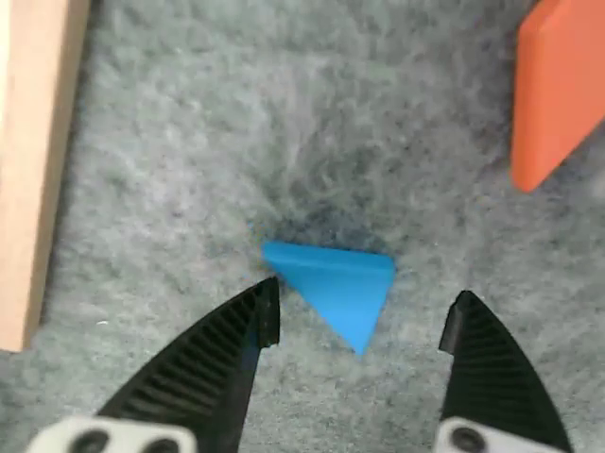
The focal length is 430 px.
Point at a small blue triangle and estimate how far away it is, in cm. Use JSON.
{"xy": [338, 285], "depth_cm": 11.6}
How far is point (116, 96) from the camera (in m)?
0.095
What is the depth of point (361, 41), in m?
0.089
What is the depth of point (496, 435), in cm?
7.2
